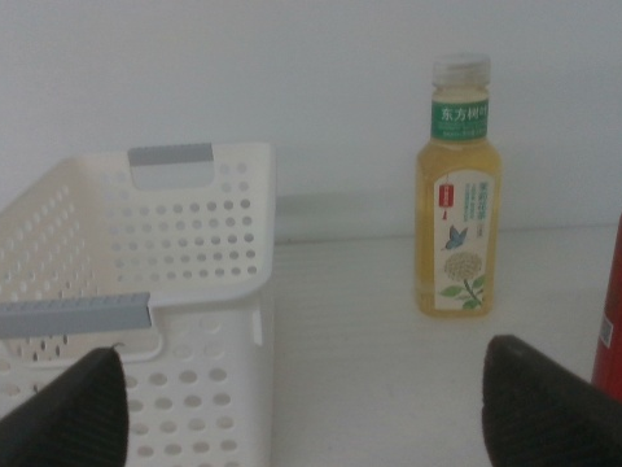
> How far is the spot at pixel (426, 435) from where the picture was taken? Report lengths in meters. Leave out the unit.
0.375
> Kindly provide the distance between the spot at pixel (609, 101) and the spot at pixel (417, 125). Report lengths in meters. Leave out the unit.
0.186
> Of the spot at pixel (417, 125) and the spot at pixel (486, 151), which is a longer way from the camera?
spot at pixel (417, 125)
